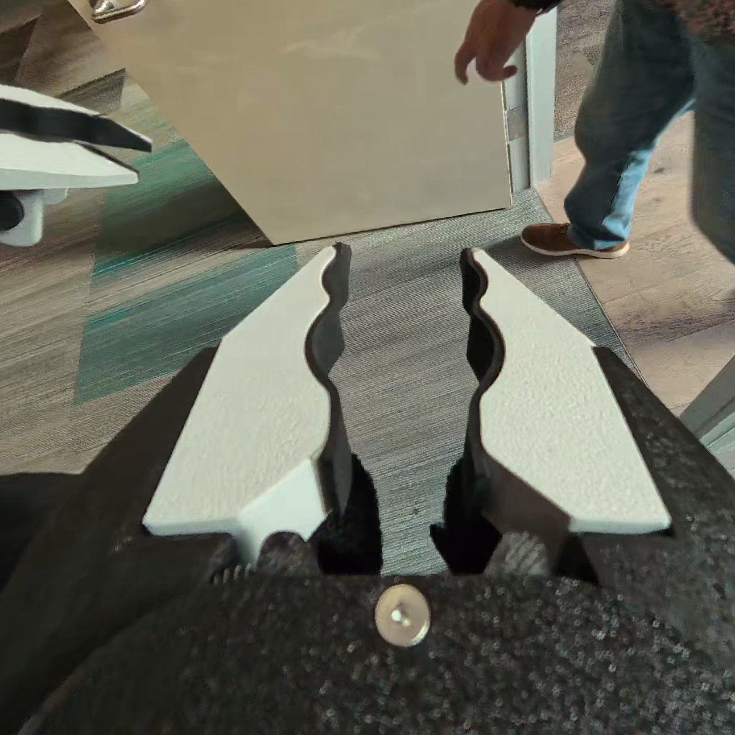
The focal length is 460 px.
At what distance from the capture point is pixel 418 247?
156.4cm

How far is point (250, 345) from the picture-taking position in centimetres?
9.7

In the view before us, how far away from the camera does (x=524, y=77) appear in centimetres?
110.7

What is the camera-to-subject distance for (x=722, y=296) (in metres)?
1.158

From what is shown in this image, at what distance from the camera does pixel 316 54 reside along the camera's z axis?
102.8 cm

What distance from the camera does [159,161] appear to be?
2258mm

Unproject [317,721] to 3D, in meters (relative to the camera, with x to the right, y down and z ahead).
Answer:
(-0.004, 0.032, 0.049)

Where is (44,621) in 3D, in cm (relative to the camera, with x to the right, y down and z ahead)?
(-3.6, 2.8, 6.2)

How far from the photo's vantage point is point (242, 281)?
1774mm

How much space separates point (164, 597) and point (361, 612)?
0.080 ft

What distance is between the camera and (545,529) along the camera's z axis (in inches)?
2.62

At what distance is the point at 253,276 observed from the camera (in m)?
1.762

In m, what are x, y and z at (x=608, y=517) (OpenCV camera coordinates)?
(0.034, 0.020, 0.064)
